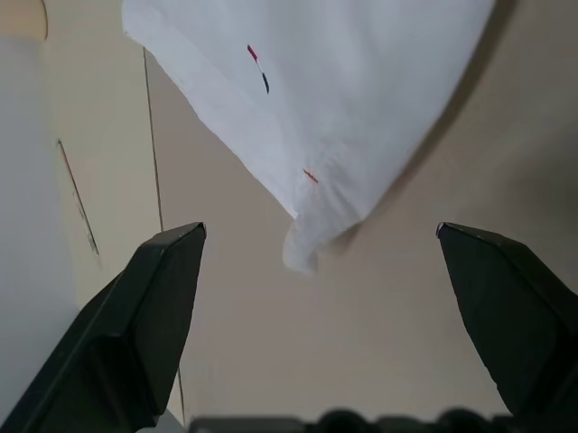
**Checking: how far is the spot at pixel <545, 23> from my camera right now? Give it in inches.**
3.8 in

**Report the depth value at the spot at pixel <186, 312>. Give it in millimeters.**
84 mm

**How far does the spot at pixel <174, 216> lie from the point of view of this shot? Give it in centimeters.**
28.7 cm

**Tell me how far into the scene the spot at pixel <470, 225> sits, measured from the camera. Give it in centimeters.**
11.7 cm

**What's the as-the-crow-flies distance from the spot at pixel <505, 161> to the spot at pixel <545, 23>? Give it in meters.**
0.038 m

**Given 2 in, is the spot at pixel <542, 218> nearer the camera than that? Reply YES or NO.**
NO

